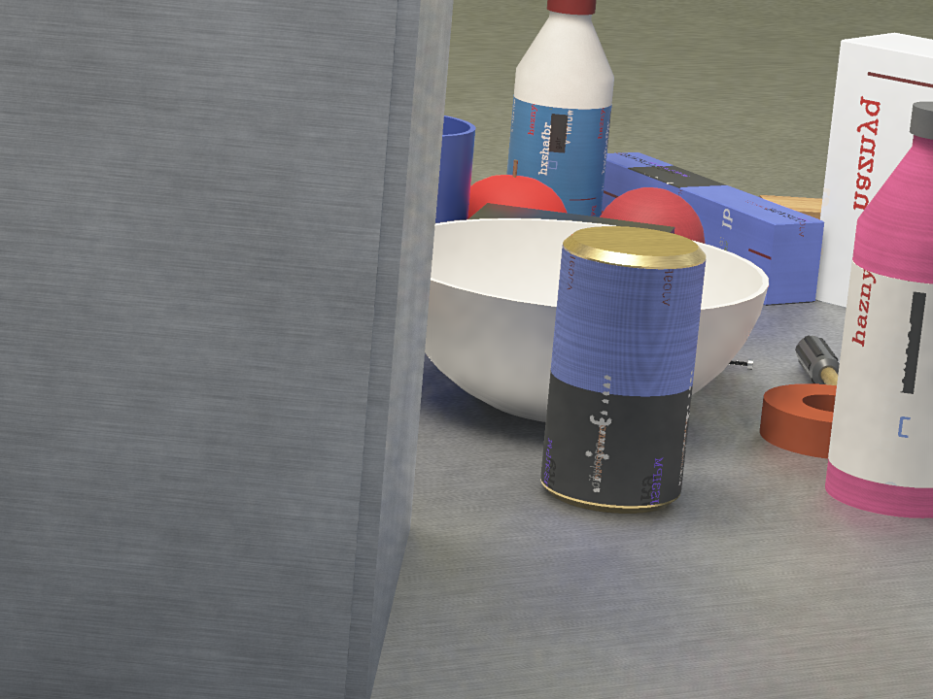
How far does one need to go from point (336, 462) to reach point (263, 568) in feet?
0.159

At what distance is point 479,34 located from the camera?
2667 millimetres

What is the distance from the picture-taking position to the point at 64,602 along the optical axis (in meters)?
1.041

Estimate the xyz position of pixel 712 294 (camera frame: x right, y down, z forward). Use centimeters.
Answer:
(13.1, -2.9, 152.6)

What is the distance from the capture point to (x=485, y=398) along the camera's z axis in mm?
1446

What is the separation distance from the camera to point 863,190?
1721mm

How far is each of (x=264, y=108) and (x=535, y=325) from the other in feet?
1.360

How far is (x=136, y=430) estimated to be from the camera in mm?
1022

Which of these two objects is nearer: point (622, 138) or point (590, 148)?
point (590, 148)

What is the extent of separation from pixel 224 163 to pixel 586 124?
782mm

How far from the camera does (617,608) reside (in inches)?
47.07

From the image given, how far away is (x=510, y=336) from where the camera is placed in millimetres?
1392

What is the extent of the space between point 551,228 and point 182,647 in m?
0.569

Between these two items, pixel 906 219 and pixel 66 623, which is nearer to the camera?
pixel 66 623

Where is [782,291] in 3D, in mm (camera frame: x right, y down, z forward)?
(191, -35, 1734)

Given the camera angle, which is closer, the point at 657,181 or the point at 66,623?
the point at 66,623

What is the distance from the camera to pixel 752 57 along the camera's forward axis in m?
2.667
